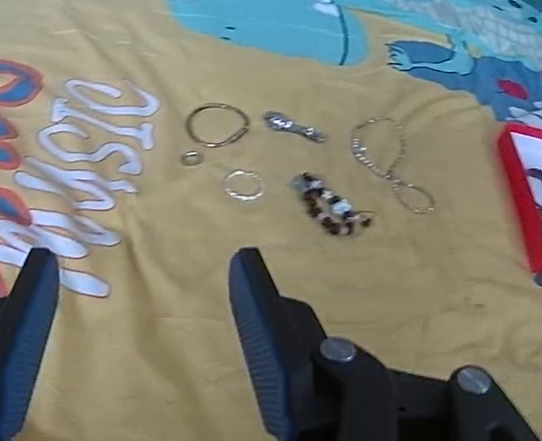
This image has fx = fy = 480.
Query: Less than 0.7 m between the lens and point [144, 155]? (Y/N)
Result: Y.
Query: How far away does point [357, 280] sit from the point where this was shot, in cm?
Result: Point [357, 280] sits about 41.9 cm away.
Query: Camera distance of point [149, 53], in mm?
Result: Close to 563 mm.
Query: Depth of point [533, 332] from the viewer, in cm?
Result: Depth: 41.9 cm.
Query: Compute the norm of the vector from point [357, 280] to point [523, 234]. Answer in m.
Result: Straight line: 0.237 m.
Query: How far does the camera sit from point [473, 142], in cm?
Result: About 58.4 cm from the camera.
